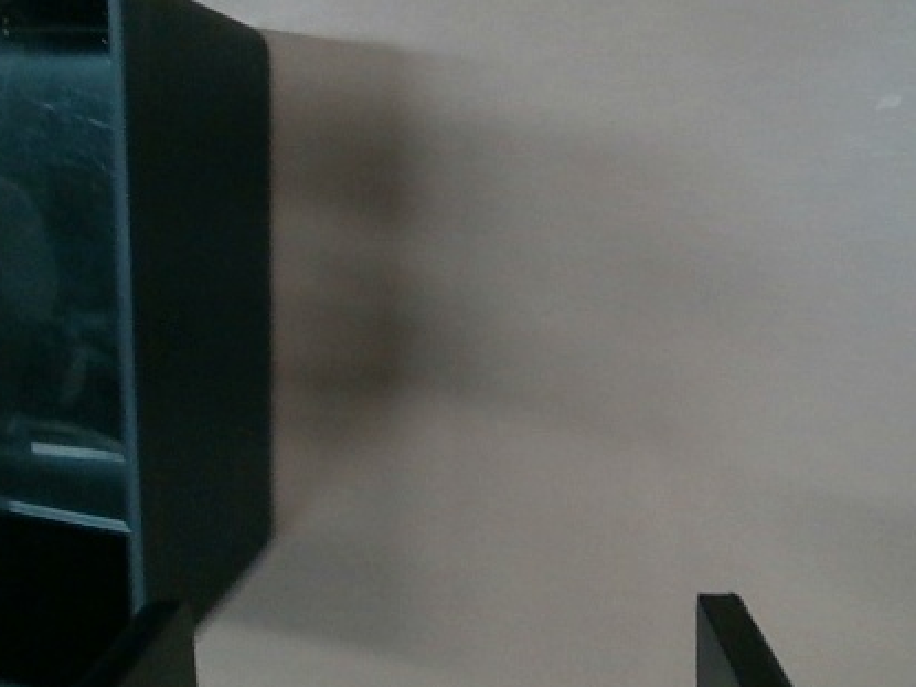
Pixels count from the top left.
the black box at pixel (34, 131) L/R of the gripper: left
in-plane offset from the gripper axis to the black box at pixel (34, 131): left by 7.5 in, then up by 4.3 in
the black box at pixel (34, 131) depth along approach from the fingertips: 8.6 in
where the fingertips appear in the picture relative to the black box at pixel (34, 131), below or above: below
